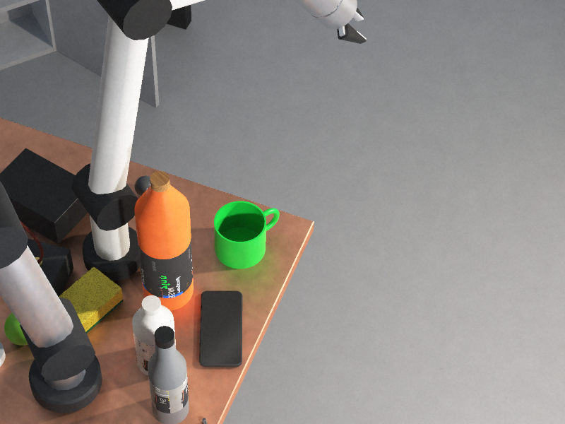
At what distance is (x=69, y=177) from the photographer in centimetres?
226.6

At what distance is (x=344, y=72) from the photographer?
11.767 ft

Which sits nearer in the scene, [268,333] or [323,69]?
[268,333]

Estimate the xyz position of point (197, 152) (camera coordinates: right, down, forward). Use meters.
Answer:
(-0.229, -0.160, 3.394)

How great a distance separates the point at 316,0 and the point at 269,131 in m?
1.422

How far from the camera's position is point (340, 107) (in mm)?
3507

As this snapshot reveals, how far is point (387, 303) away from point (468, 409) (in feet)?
1.113

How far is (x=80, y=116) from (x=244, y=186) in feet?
1.660

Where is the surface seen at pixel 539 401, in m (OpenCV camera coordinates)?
(0.604, 0.444, 2.970)

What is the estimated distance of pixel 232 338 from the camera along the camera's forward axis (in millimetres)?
2139

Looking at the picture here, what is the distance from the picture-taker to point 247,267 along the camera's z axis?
2235 millimetres

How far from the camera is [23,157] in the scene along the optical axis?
2.289m

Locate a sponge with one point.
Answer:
[93, 297]

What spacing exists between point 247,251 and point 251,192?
112.9 cm

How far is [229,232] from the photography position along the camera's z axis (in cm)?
227.6

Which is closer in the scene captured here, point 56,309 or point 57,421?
point 56,309

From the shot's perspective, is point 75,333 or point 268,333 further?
point 268,333

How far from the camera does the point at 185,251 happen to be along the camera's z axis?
2067 millimetres

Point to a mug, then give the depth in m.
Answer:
(241,233), 2.276 m
